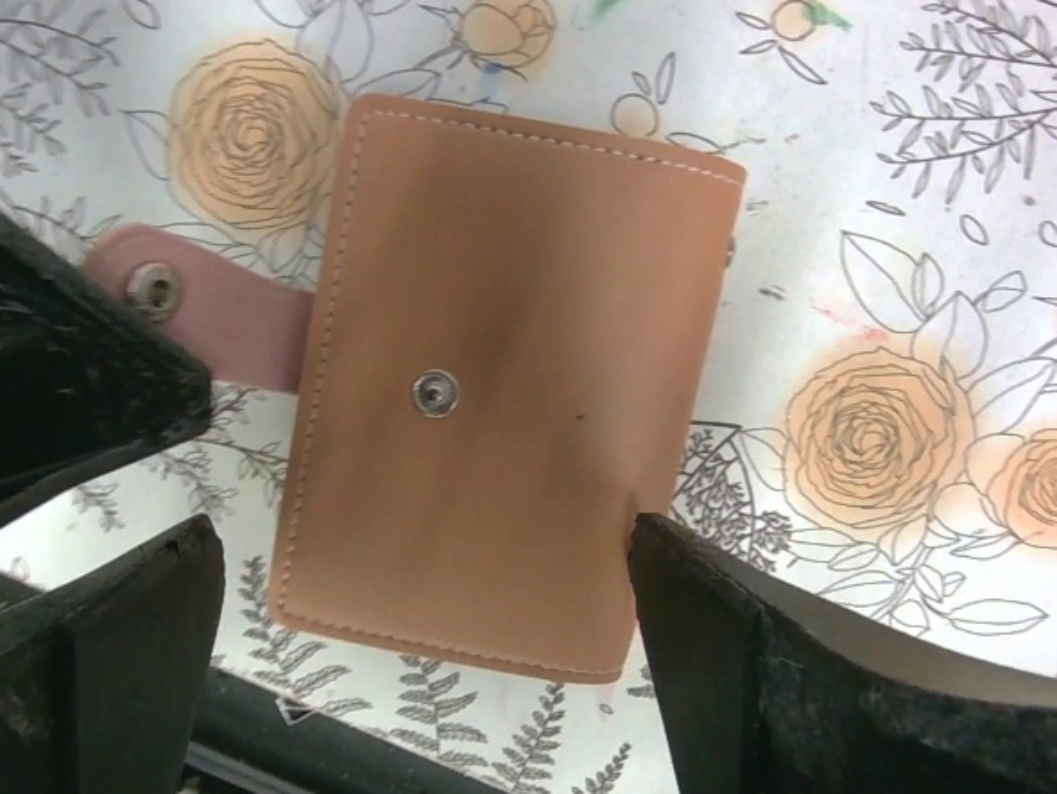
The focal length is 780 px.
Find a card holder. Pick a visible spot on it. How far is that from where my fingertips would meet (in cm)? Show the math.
Where the fingertips would meet: pixel (426, 535), depth ≈ 14.9 cm
Card holder: pixel (515, 309), depth ≈ 14.3 cm
Ahead = object depth − fingertip depth = 14.3 − 14.9 = -0.6 cm
Right of the fingertips ≈ 1.6 cm
Down from the fingertips ≈ -4.2 cm
Straight-line distance = √(ahead² + right² + down²) = √((-0.6)² + 1.6² + (-4.2)²) = 4.5 cm
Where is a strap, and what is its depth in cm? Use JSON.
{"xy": [240, 318], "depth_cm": 13.7}
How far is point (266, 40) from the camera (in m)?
0.161
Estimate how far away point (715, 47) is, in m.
0.157
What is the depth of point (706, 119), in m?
0.159
